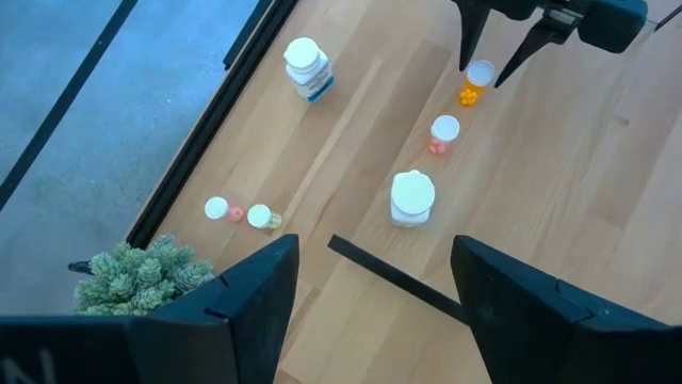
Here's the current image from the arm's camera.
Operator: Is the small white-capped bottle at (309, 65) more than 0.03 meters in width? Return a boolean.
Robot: True
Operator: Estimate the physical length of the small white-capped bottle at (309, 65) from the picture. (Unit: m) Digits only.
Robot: 0.083
